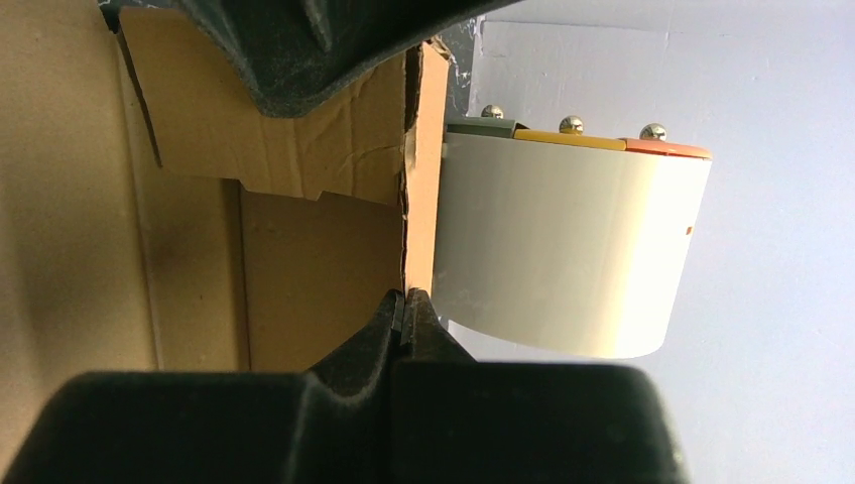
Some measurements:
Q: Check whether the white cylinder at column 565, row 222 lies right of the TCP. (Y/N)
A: Y
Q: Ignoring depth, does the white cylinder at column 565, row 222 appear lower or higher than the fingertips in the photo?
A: In the photo, the white cylinder at column 565, row 222 appears higher than the fingertips.
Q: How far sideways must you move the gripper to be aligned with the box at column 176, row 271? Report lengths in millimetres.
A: Probably 87mm to the left.
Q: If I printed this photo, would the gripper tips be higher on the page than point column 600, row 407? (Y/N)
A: Y.
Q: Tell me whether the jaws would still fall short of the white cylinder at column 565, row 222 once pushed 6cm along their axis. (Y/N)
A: Y
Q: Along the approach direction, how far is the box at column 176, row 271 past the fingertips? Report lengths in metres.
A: Still 0.017m.
